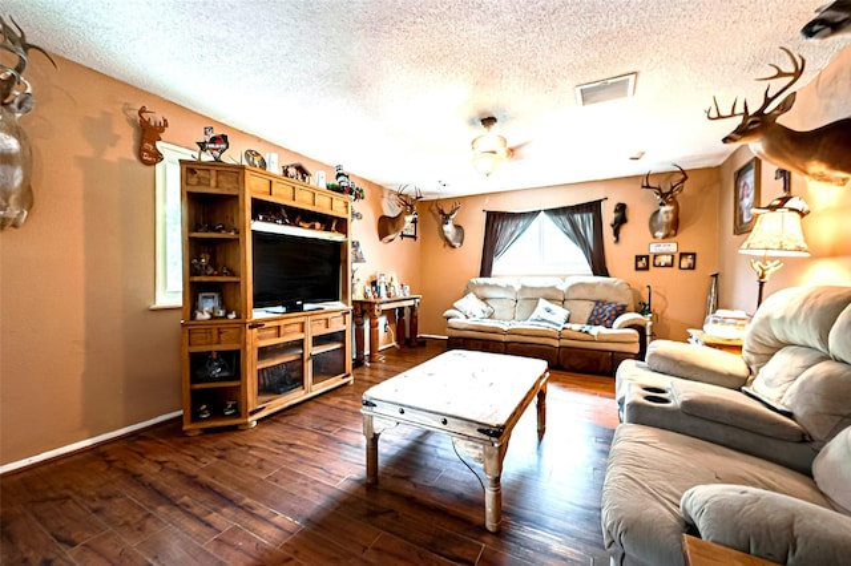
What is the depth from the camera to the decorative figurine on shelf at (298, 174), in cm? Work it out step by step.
Edges: (282, 166), (312, 175)
Physical span parallel to the image plane: about 34.1 cm
Span in the image = sqrt((312 - 282)^2 + (175 - 166)^2) = 31 px
Focal length: about 320 px
Depth = focal length * physical span / span in the image = 320 * 34.1 / 31 = 352.0 cm
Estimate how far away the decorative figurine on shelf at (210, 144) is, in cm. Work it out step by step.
Edges: (212, 126), (212, 160)
Physical span parallel to the image plane: about 25.4 cm
Span in the image = 160 - 126 = 34 px
Depth = focal length * physical span / span in the image = 320 * 25.4 / 34 = 239.1 cm
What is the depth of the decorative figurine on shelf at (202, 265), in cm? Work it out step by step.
Edges: (190, 268), (215, 268)
Physical span parallel to the image plane: about 19.3 cm
Span in the image = 215 - 190 = 25 px
Depth = focal length * physical span / span in the image = 320 * 19.3 / 25 = 247.0 cm
